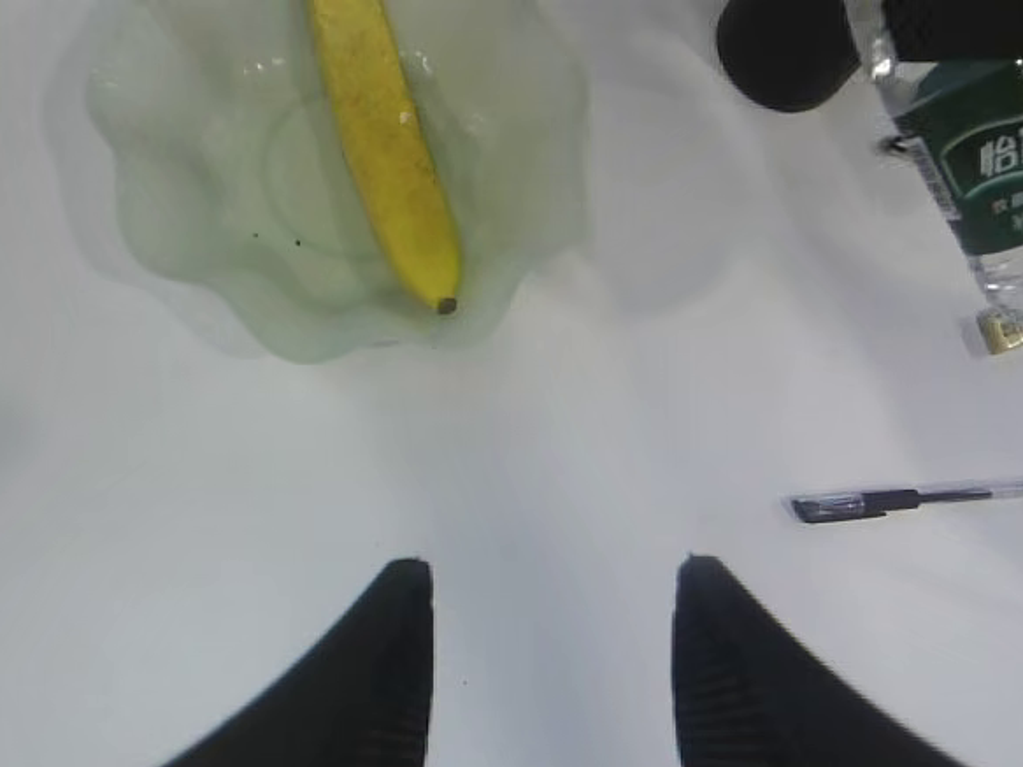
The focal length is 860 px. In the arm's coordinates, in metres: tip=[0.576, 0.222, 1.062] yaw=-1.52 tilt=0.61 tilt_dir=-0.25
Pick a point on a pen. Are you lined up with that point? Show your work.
Pen: pixel (860, 504)
Spot straight below the gripper: (419, 587)
Gap right in the picture ~ 0.224 m
Gap up in the picture ~ 0.044 m
Picture right, in the arm's axes = (cos(yaw), sin(yaw)) = (cos(-1.52), sin(-1.52)) = (0.051, -0.999)
Picture up, in the arm's axes = (-sin(yaw), cos(yaw)) = (0.999, 0.051)
Move = gap right * picture right + gap up * picture up = 0.224 * (0.051, -0.999) + 0.044 * (0.999, 0.051) = (0.055, -0.222) m
New position = tip + move = (0.576, 0.222) + (0.055, -0.222) = (0.631, 0.000) m
Length of the move = sqrt(0.055**2 + (-0.222)**2) = 0.229 m
Lined up (within 0.02 m)? 0.229 >= 0.02, so no
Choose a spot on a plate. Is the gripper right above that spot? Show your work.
Plate: pixel (241, 206)
Spot straight below the gripper: (419, 587)
Gap right in the picture ~ -0.091 m
Gap up in the picture ~ 0.177 m
Picture right, in the arm's axes = (cos(yaw), sin(yaw)) = (cos(-1.52), sin(-1.52)) = (0.051, -0.999)
Picture up, in the arm's axes = (-sin(yaw), cos(yaw)) = (0.999, 0.051)
Move = gap right * picture right + gap up * picture up = -0.091 * (0.051, -0.999) + 0.177 * (0.999, 0.051) = (0.172, 0.100) m
New position = tip + move = (0.576, 0.222) + (0.172, 0.100) = (0.748, 0.322) m
Length of the move = sqrt(0.172**2 + 0.100**2) = 0.199 m
Lined up (within 0.02 m)? 0.199 >= 0.02, so no
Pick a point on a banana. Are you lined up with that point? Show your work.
Banana: pixel (392, 167)
Spot straight below the gripper: (419, 587)
Gap right in the picture ~ -0.021 m
Gap up in the picture ~ 0.188 m
Picture right, in the arm's axes = (cos(yaw), sin(yaw)) = (cos(-1.52), sin(-1.52)) = (0.051, -0.999)
Picture up, in the arm's axes = (-sin(yaw), cos(yaw)) = (0.999, 0.051)
Move = gap right * picture right + gap up * picture up = -0.021 * (0.051, -0.999) + 0.188 * (0.999, 0.051) = (0.187, 0.031) m
New position = tip + move = (0.576, 0.222) + (0.187, 0.031) = (0.763, 0.253) m
Length of the move = sqrt(0.187**2 + 0.031**2) = 0.190 m
Lined up (within 0.02 m)? 0.190 >= 0.02, so no
